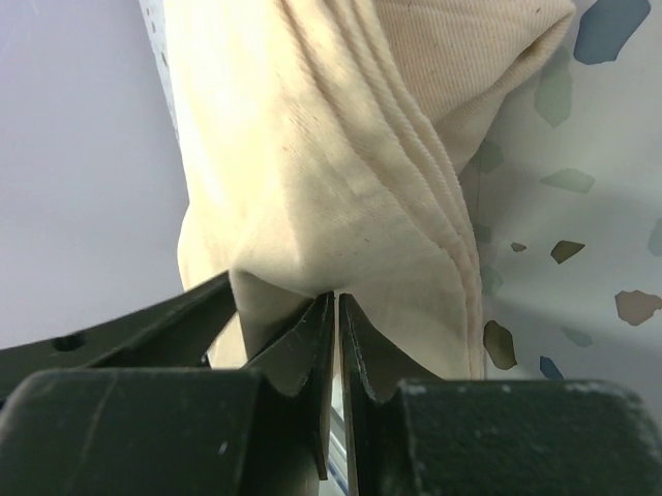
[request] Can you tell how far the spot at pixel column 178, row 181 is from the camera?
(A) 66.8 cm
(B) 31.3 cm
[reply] (A)
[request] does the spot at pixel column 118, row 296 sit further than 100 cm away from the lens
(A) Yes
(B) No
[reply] (B)
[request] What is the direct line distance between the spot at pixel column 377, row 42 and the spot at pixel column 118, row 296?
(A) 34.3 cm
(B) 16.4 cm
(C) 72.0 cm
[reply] (C)
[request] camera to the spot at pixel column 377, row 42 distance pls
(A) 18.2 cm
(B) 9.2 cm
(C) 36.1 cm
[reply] (B)
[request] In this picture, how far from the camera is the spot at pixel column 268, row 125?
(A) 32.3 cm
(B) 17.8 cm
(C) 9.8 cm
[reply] (C)
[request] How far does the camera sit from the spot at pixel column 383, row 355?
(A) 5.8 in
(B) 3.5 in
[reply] (B)
